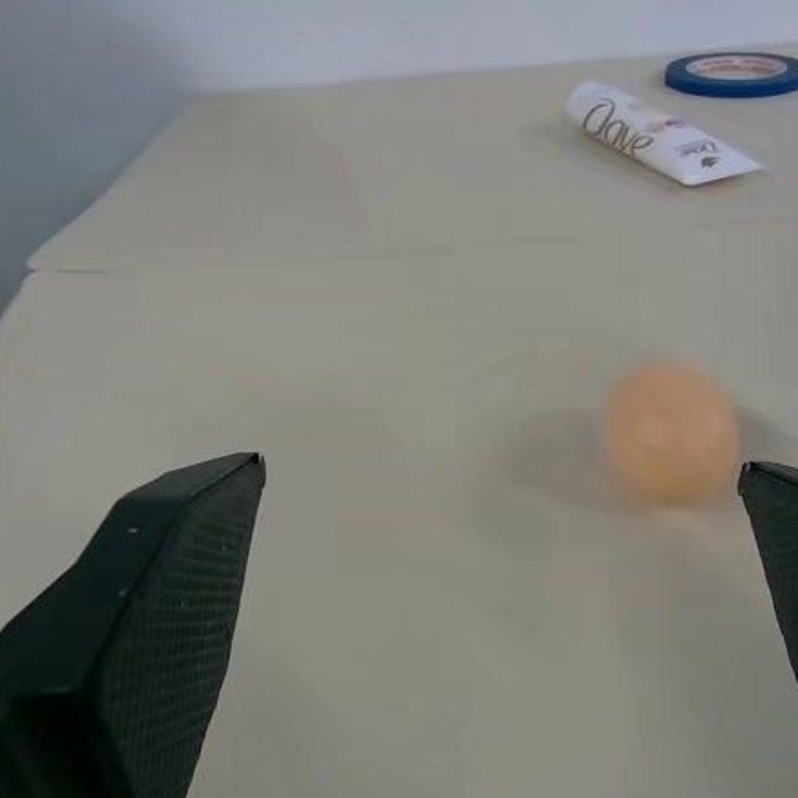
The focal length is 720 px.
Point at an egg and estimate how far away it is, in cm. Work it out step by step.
Pixel: (668, 435)
Edge pixels: (603, 434), (739, 434)
Span in pixels = 739 - 603 = 136 px
Actual span ≈ 4.0 cm
Depth = focal length · actual span / span in pixels = 720 · 4.0 / 136 = 21.2 cm
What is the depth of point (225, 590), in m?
0.087
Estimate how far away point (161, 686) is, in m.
0.067
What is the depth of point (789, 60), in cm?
64.1
